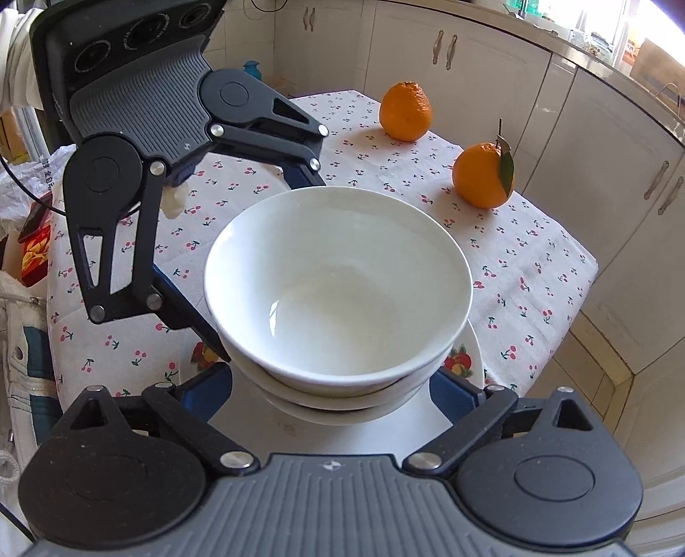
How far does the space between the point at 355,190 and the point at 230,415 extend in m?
0.144

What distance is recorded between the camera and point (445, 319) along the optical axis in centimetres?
11.1

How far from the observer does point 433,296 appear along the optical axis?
0.126 m

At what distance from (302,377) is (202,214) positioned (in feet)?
0.883

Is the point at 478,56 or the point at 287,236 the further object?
the point at 478,56

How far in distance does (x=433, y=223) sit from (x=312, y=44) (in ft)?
5.630

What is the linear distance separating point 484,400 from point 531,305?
242 millimetres

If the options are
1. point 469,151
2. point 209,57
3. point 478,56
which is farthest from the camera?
point 209,57

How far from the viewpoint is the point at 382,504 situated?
4.4 centimetres

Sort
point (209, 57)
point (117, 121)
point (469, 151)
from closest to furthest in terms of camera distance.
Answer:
point (117, 121) < point (469, 151) < point (209, 57)

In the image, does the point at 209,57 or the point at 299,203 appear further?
the point at 209,57

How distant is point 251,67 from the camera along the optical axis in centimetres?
139.5

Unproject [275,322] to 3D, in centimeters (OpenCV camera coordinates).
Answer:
(-2.6, 1.3, 14.6)

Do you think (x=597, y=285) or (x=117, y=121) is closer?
(x=117, y=121)

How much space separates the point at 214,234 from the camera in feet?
0.936

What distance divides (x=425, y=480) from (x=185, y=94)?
186 mm

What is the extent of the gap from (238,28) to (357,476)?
81.17 inches

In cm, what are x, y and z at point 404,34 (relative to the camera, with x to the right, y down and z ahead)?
(27.6, -98.4, 88.8)

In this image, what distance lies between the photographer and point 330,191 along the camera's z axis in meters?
0.146

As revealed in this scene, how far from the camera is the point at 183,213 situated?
30.1cm

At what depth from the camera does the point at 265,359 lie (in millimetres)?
90

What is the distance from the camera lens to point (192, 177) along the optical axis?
34.4cm

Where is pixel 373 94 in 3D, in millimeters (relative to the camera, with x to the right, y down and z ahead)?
(182, -872, 1186)
